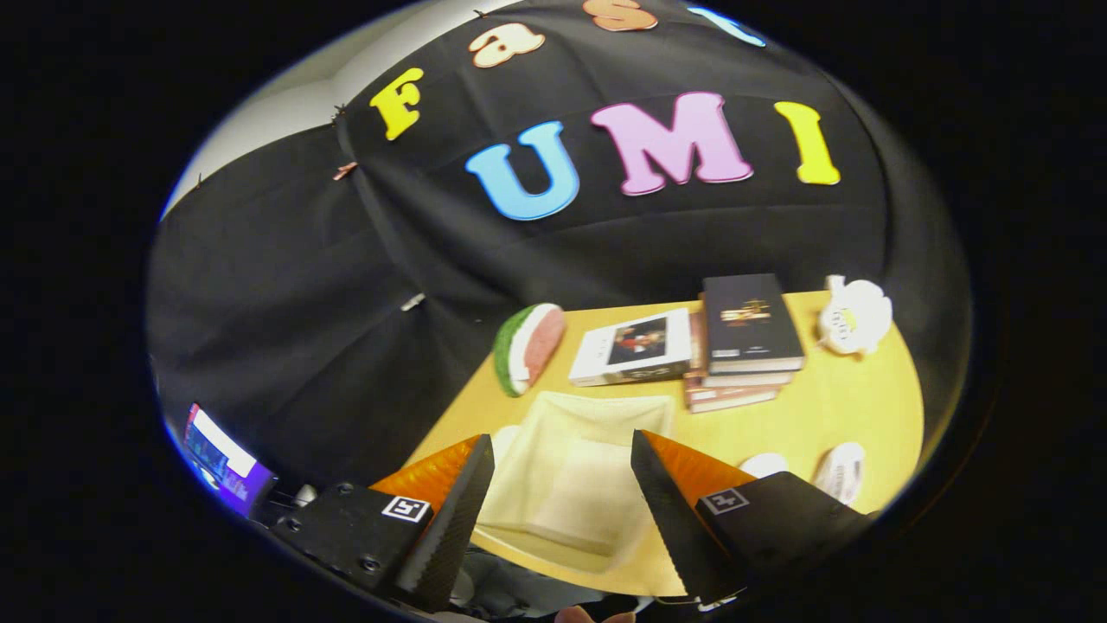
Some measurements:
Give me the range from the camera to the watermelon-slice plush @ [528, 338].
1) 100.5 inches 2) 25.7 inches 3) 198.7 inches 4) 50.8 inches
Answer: 2
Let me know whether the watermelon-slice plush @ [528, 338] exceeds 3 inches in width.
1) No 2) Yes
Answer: 2
